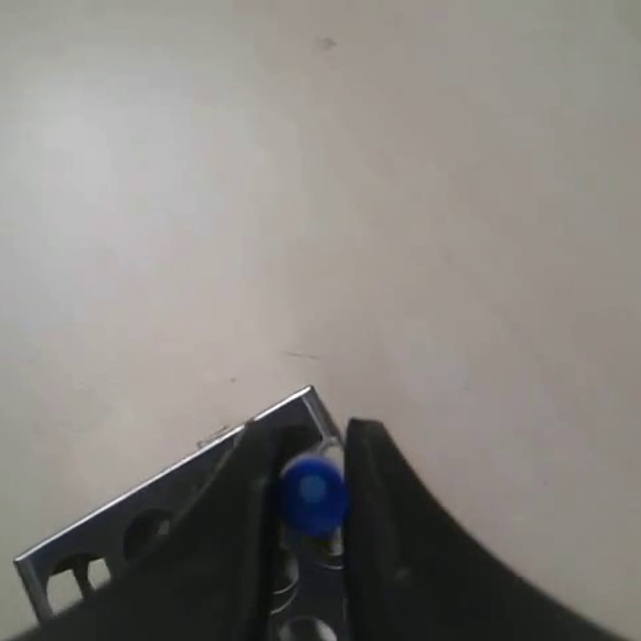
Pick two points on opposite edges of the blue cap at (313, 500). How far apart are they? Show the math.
Actual size ≈ 1.3 cm
Opposite edges: (313, 456), (313, 536)
Apparent size = 536 - 456 = 80 px
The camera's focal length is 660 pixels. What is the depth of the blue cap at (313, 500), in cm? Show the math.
Distance = focal length × actual size / apparent size = 660 × 1.3 / 80 = 10.7 cm
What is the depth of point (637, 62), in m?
0.349
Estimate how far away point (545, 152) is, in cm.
33.6
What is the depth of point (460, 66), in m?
0.352
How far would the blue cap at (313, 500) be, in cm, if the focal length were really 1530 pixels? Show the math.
Distance = focal length × actual size / apparent size = 1530 × 1.3 / 80 = 24.9 cm
